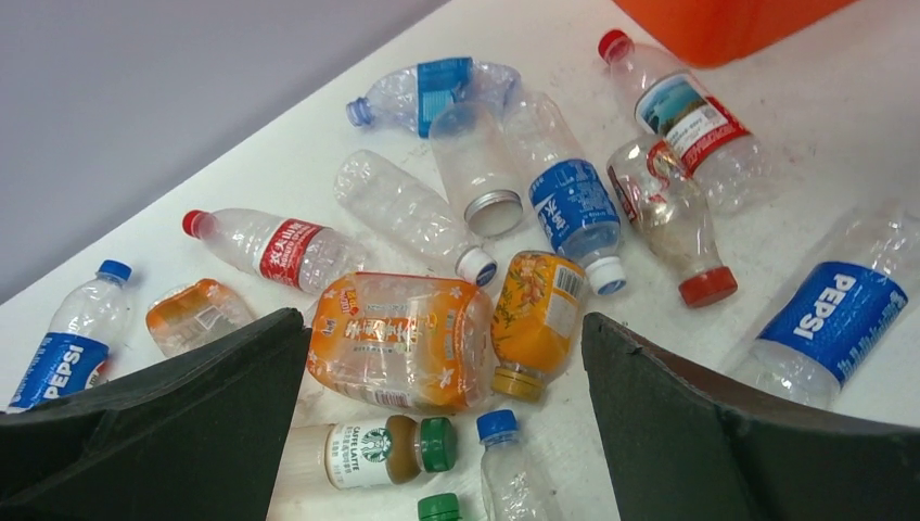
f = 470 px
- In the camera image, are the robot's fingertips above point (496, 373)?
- yes
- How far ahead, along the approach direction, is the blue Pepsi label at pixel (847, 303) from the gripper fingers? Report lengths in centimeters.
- about 9.6 cm
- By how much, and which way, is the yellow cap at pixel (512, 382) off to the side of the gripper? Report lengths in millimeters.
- 46 mm right
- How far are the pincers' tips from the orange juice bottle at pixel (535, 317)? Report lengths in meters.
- about 0.222 m
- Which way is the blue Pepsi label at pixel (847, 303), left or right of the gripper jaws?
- right
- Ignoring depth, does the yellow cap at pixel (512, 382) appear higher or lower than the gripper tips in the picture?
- lower
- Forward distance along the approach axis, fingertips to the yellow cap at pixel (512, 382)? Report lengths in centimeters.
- about 7.7 cm
